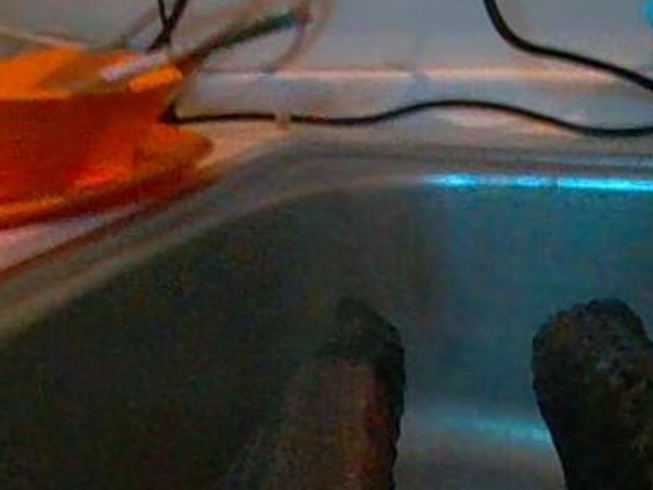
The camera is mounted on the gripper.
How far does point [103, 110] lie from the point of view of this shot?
Somewhere near 37.2 centimeters.
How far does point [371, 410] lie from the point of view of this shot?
Somewhere near 7.3 centimeters.
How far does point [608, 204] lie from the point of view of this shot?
Somewhere near 36.9 centimeters.
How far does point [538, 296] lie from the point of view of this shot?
Somewhere near 39.6 centimeters.
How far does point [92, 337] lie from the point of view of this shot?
Somewhere near 30.1 centimeters.
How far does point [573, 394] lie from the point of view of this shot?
Somewhere near 8.6 centimeters.
